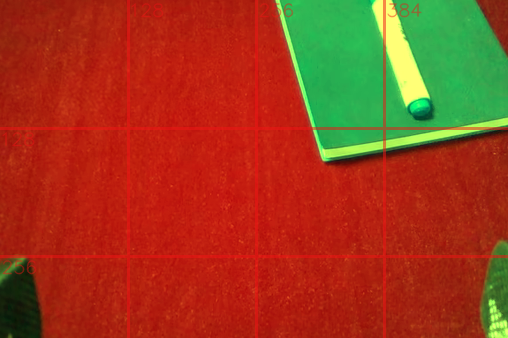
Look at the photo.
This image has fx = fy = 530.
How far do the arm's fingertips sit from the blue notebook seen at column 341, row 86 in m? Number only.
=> 0.299
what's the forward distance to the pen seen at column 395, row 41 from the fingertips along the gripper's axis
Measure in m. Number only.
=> 0.298
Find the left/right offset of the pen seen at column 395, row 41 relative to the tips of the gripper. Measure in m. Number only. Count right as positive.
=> +0.114
